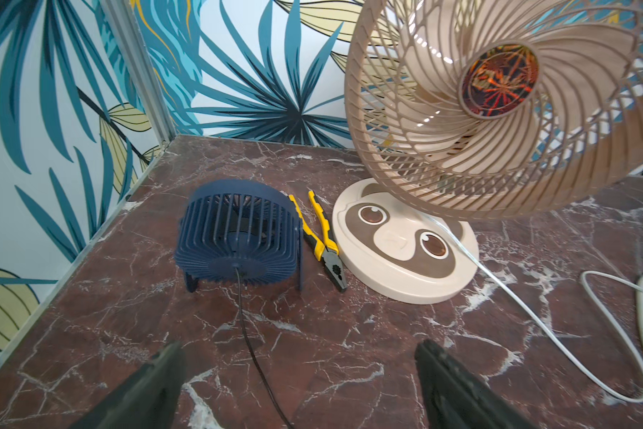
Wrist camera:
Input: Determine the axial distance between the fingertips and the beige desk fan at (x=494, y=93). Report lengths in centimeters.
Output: 13.5 centimeters
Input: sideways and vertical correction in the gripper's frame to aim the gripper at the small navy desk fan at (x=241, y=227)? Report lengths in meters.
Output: Left 0.055 meters; down 0.026 meters
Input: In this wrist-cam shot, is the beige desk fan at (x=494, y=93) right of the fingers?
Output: Yes
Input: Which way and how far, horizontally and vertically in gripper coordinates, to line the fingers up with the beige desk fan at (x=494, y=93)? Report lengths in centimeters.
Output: Right 14.5 centimeters; up 8.2 centimeters
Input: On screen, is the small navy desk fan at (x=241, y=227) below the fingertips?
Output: No
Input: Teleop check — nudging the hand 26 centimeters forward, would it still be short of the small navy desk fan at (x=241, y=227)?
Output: No
